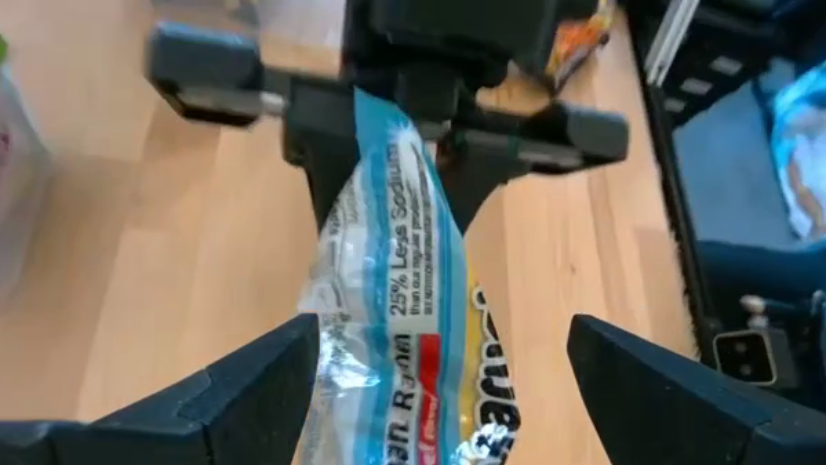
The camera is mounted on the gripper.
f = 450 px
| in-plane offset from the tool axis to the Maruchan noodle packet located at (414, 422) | 1 centimeter left, 2 centimeters down. |
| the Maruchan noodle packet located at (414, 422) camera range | 11 centimeters. |
